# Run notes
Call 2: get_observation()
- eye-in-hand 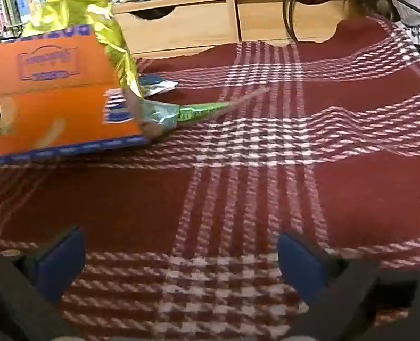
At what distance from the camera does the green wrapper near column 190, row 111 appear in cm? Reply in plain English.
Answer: The distance from the camera to the green wrapper near column 190, row 111 is 35.2cm.
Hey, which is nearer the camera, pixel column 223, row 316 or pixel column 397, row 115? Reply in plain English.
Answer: Depth-wise, of pixel column 223, row 316 and pixel column 397, row 115, the nearer is pixel column 223, row 316.
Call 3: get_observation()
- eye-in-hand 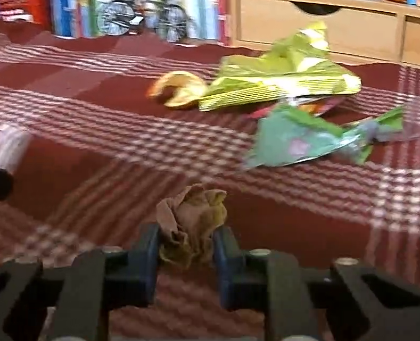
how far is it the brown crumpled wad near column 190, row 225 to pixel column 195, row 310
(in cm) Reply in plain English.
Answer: A string stretched from the brown crumpled wad near column 190, row 225 to pixel column 195, row 310 would measure 7.4cm.
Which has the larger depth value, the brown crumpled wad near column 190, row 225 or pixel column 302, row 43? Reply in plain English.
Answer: Seen from the camera, of the brown crumpled wad near column 190, row 225 and pixel column 302, row 43 the further one is pixel column 302, row 43.
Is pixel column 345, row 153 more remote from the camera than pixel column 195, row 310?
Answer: Yes
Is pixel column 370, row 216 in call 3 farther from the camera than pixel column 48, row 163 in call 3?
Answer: No
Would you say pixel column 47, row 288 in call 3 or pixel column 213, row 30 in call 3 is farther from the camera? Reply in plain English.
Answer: Between pixel column 47, row 288 in call 3 and pixel column 213, row 30 in call 3, the one lying at greater depth is pixel column 213, row 30 in call 3.
